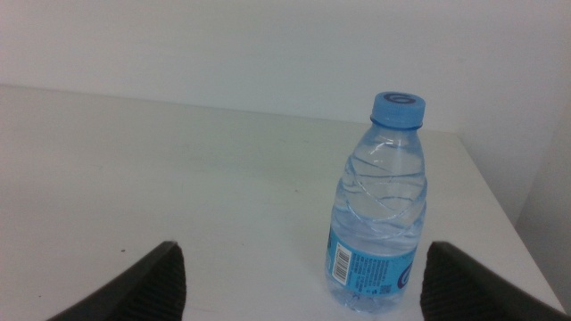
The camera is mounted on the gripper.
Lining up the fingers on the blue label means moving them 2.1 inches right and 3.8 inches down.
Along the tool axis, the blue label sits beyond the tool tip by 5.3 inches.
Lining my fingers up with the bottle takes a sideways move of 2.2 inches right.
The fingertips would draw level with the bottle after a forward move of 5.3 inches.
